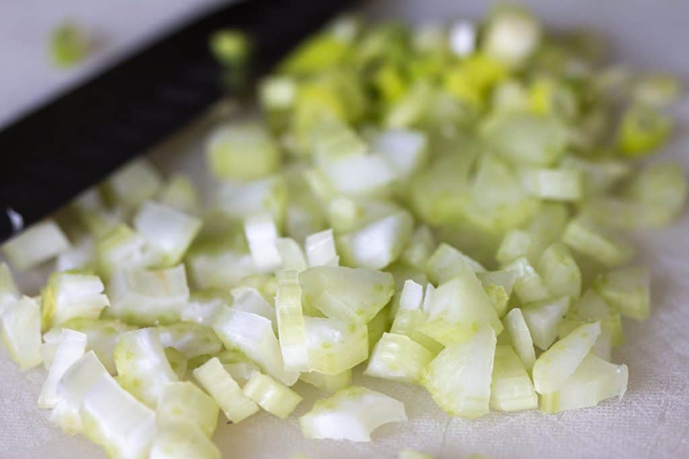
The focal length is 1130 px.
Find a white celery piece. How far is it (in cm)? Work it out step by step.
Position in the image: (351, 414)
Edges: (300, 423), (404, 405)
Apparent size = √((404 − 300)² + (423 − 405)²) = 106 px
True size ≈ 1.5 cm
Depth = focal length × true size / apparent size = 1130 × 1.5 / 106 = 16.0 cm
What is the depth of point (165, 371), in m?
0.16
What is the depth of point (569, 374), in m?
0.16
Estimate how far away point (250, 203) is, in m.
0.20
